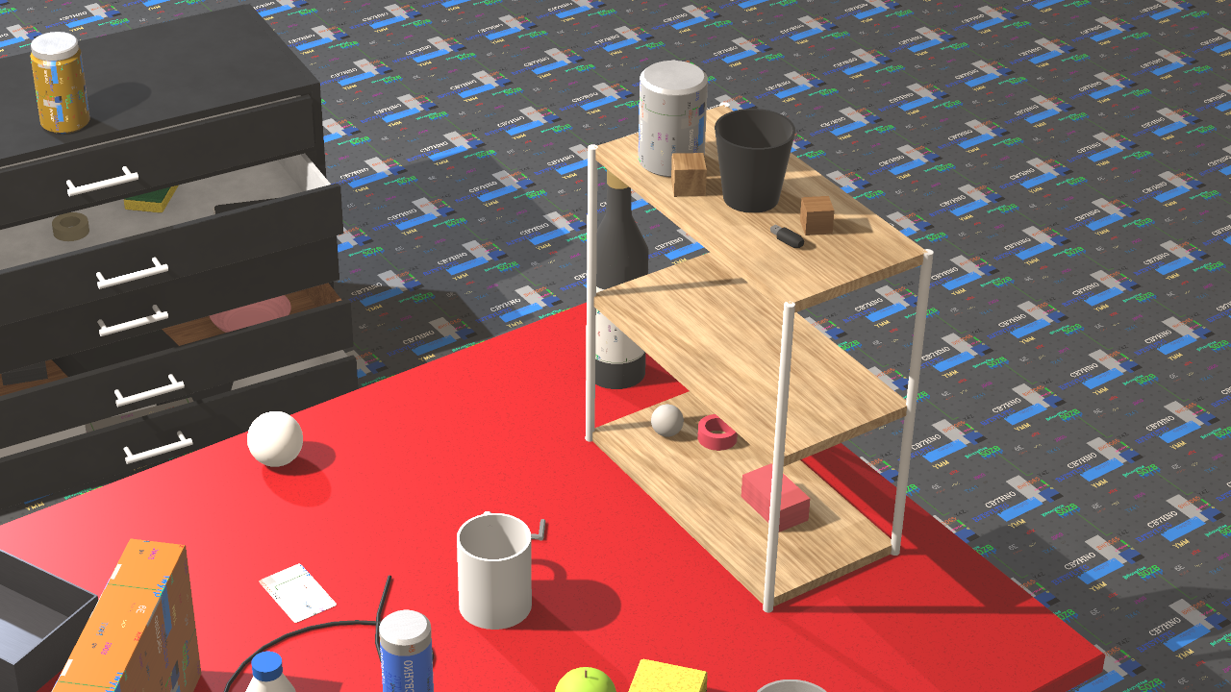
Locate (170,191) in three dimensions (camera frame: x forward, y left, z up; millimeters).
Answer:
(3788, 727, 252)

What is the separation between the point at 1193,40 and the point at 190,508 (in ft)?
9.840

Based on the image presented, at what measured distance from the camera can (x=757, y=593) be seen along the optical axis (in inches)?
103.09

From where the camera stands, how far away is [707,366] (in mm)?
2619

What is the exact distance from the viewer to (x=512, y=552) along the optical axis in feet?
8.551

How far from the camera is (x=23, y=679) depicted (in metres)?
2.459

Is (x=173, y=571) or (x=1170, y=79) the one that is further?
(x=1170, y=79)

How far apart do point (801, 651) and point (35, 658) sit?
2.711 ft

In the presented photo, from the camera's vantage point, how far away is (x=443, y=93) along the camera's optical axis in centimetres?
478.1

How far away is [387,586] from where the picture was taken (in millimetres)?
2623

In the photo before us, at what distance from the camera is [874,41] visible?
4.992 meters

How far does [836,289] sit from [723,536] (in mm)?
417

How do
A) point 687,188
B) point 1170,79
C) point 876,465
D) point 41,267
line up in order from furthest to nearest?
1. point 1170,79
2. point 876,465
3. point 41,267
4. point 687,188

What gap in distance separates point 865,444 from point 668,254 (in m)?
0.649

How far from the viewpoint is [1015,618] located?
8.537ft

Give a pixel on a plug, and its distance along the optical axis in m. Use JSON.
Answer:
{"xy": [788, 236], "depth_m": 2.449}

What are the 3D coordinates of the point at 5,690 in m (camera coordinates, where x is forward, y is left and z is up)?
(2.472, 0.650, -0.368)

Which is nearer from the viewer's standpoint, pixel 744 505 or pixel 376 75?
pixel 744 505

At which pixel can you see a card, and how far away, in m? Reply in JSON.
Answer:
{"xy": [297, 593], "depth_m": 2.617}
